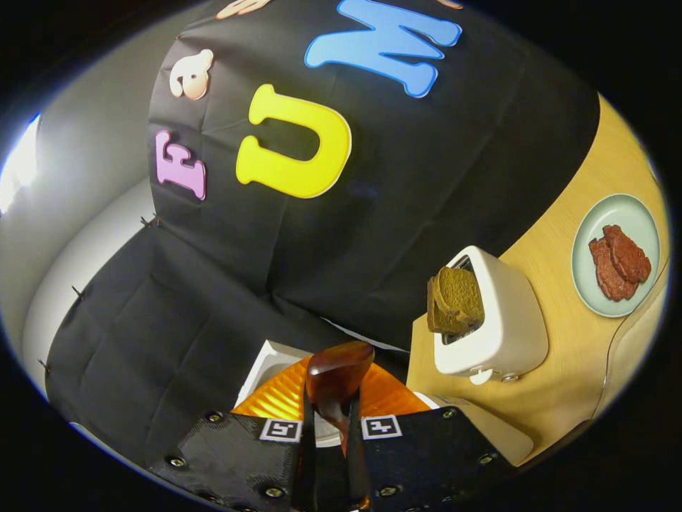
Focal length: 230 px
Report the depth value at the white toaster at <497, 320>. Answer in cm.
22.3
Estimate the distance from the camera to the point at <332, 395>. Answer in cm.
8.2
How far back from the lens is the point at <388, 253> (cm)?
61.2
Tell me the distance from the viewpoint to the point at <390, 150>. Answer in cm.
44.3
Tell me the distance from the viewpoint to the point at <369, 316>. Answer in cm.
76.2
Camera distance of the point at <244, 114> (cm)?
45.7
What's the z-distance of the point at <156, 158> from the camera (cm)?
61.1
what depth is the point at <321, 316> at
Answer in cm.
82.2
